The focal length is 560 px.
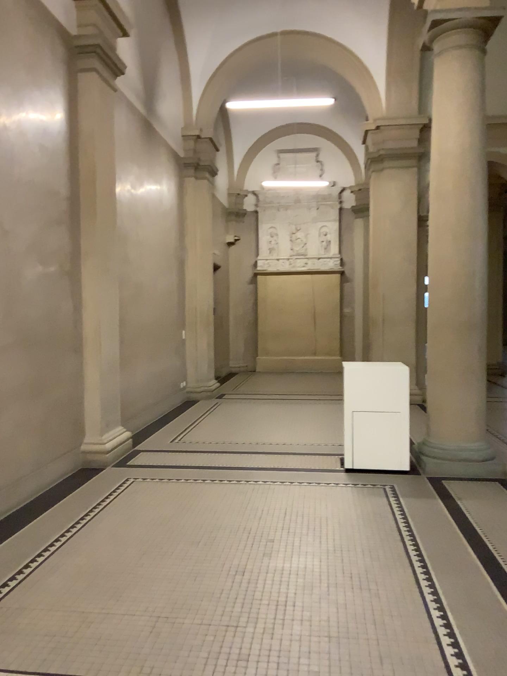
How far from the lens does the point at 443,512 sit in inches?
161

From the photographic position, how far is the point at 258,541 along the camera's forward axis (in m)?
3.67

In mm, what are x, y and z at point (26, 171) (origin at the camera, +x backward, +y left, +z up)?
(-4551, 1856, 1337)

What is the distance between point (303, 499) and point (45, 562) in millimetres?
2001

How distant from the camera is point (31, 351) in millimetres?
4641

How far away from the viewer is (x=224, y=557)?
343 cm

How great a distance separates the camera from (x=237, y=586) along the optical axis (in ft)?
10.1

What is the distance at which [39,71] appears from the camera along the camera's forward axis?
15.4 ft

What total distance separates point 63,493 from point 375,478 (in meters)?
2.68

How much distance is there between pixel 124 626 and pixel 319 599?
995mm

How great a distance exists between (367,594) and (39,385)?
10.4 feet

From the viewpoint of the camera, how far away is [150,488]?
4758mm

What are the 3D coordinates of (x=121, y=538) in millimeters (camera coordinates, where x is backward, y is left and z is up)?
(-3715, 884, -1346)

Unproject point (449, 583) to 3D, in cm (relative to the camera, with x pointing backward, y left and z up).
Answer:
(-306, -106, -135)

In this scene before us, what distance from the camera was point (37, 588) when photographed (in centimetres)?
306

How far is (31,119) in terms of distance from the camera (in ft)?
15.0
